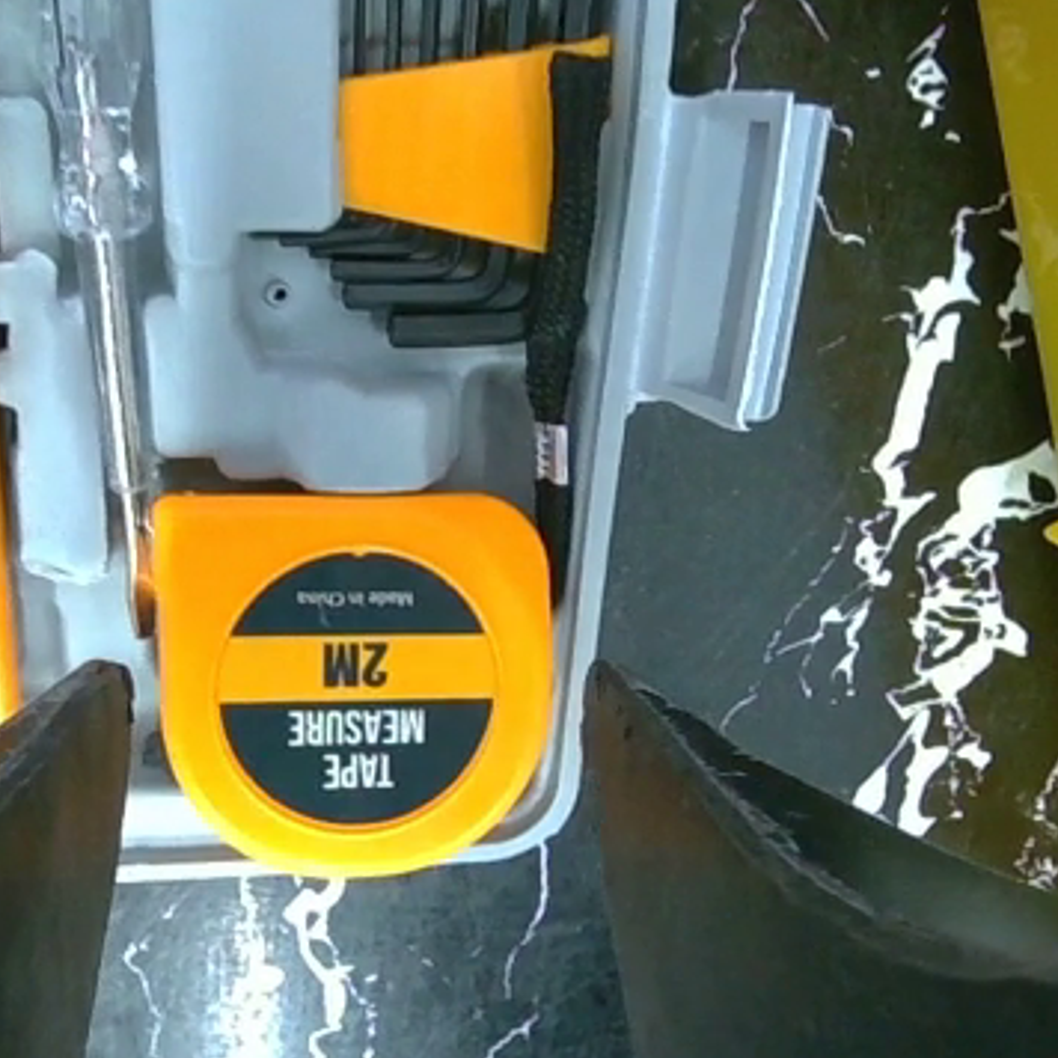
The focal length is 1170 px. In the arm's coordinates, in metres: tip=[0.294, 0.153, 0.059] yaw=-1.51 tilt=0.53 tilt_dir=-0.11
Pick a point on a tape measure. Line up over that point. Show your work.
Tape measure: at (352, 643)
Where the gripper would land: (348, 636)
Offset right in the image ≈ 0.001 m
Offset up in the image ≈ -0.001 m
Image right, in the arm's axes = (cos(yaw), sin(yaw)) = (cos(-1.51), sin(-1.51)) = (0.061, -0.998)
Image up, in the arm's axes = (-sin(yaw), cos(yaw)) = (0.998, 0.061)
Move = offset right × image right + offset up × image up = 0.001 × (0.061, -0.998) + (-0.001) × (0.998, 0.061) = (-0.001, -0.001) m
Goal = tip + move = (0.294, 0.153) + (-0.001, -0.001) = (0.293, 0.152) m
Length of the move = √((-0.001)² + (-0.001)²) = 0.001 m
Lined up to begin with (within 0.02 m)? 0.001 < 0.02, so yes
